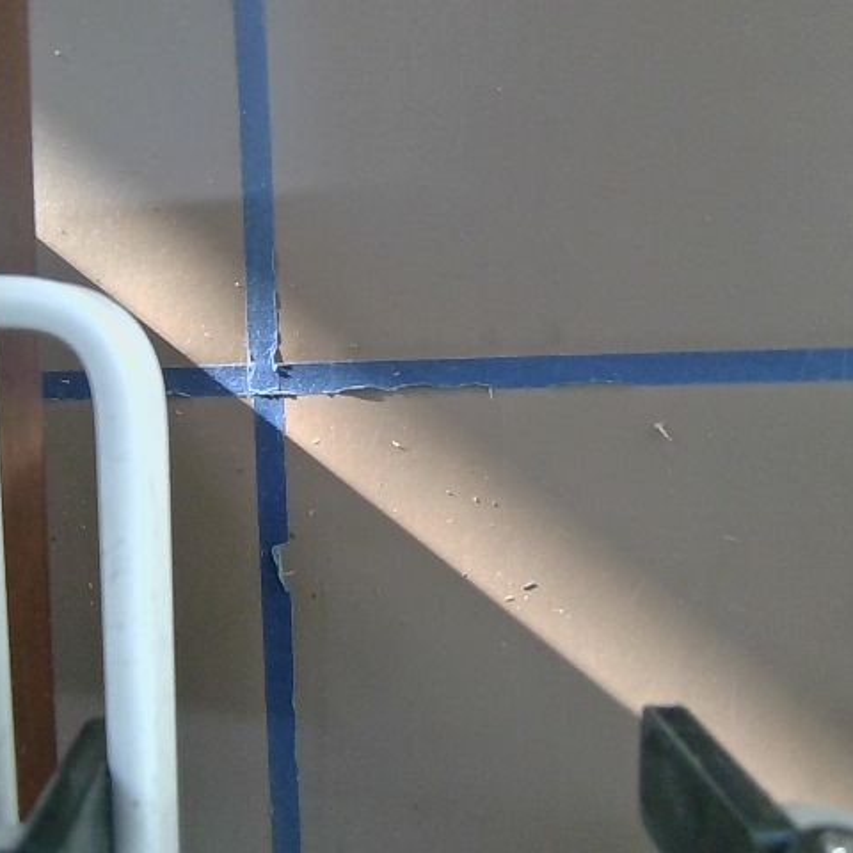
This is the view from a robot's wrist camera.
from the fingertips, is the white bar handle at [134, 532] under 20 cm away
Yes
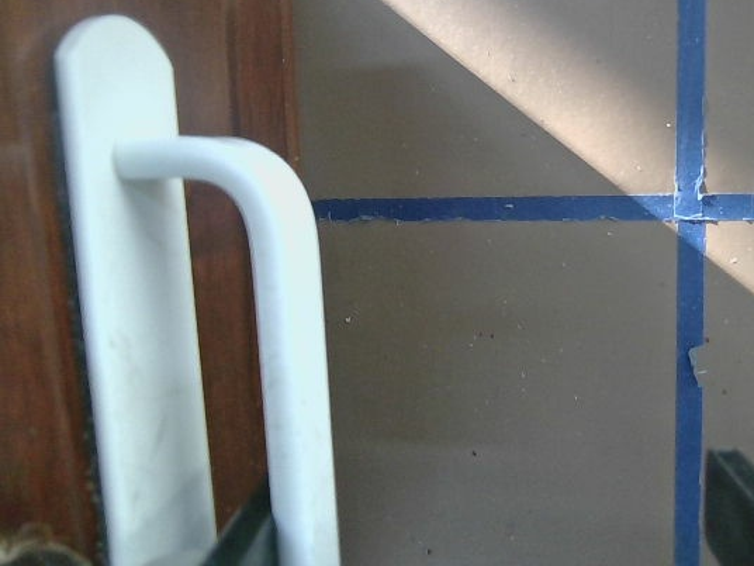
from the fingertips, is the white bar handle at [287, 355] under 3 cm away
No
